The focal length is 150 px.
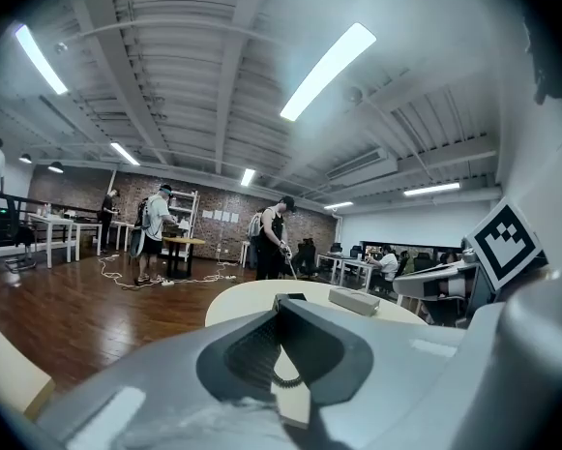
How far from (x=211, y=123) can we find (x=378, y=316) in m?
3.36

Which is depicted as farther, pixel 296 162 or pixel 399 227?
pixel 399 227

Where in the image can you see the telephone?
[290,297]

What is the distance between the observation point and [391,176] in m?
2.64

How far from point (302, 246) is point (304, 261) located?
379 millimetres

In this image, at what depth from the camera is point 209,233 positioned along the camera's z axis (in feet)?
13.78

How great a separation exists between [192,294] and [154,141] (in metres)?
3.22

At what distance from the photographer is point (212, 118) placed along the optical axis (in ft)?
6.91

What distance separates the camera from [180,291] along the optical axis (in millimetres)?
1803

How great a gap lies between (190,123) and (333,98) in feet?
8.34

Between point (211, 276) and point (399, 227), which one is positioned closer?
point (211, 276)

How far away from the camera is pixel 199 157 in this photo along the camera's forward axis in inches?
109.86

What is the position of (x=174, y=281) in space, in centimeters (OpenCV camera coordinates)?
(-184.0, 97.3, 207.9)

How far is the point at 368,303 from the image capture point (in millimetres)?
554

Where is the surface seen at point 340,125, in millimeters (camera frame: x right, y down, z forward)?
(890, -1494, 1866)

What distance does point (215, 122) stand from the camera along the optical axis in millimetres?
2210

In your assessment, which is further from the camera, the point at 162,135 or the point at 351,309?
the point at 162,135

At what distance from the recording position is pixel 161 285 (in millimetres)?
1805
